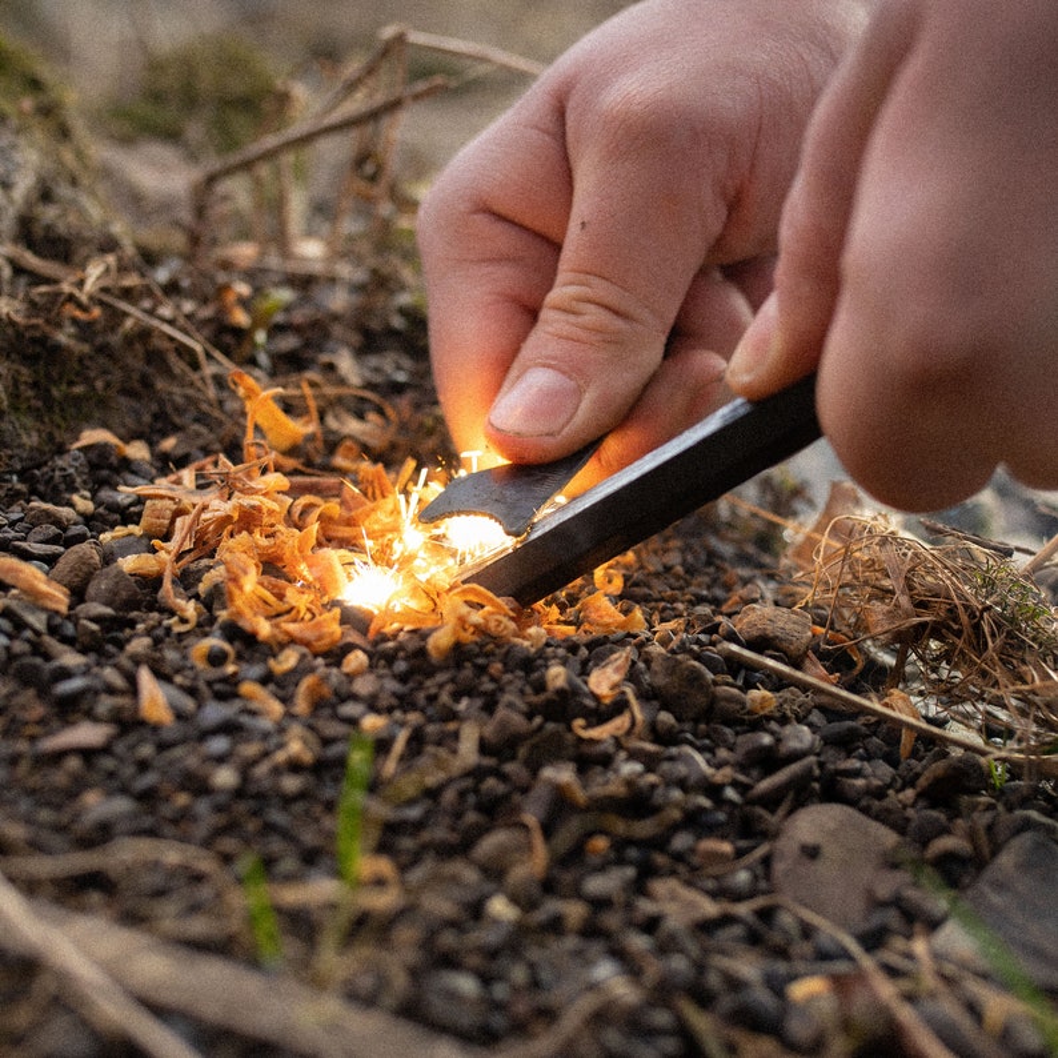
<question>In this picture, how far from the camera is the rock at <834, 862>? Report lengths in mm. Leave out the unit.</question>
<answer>235</answer>
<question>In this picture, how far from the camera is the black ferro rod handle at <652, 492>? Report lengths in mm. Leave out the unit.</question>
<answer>268</answer>
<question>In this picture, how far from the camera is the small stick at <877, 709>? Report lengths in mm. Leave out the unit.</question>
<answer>263</answer>
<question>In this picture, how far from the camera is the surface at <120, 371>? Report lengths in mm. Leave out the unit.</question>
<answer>335</answer>
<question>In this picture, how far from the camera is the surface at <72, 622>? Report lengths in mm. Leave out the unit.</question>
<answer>256</answer>
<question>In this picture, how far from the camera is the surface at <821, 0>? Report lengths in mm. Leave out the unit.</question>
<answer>328</answer>
